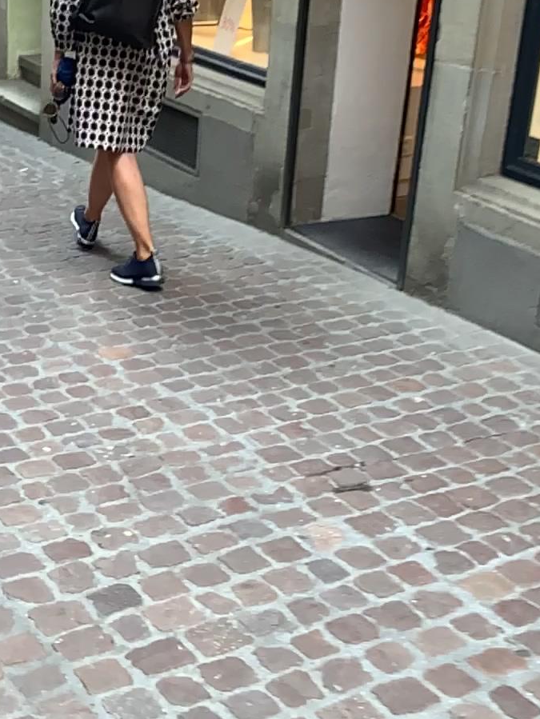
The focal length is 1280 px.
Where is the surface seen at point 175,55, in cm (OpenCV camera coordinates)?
(-33, -108, 449)

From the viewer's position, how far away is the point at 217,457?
10.9 ft

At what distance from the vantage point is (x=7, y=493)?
3.06 metres

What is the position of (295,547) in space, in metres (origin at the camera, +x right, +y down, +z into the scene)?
(0.05, 0.41, 2.90)

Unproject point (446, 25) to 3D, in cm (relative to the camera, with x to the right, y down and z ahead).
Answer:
(58, -110, 420)

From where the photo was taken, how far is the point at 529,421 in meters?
3.60

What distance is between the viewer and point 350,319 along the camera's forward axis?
4.33m

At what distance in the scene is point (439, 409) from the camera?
12.0 feet

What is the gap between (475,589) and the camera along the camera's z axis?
2764 millimetres

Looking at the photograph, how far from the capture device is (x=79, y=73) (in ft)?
14.3

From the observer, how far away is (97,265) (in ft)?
15.6

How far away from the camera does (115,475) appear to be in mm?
3187
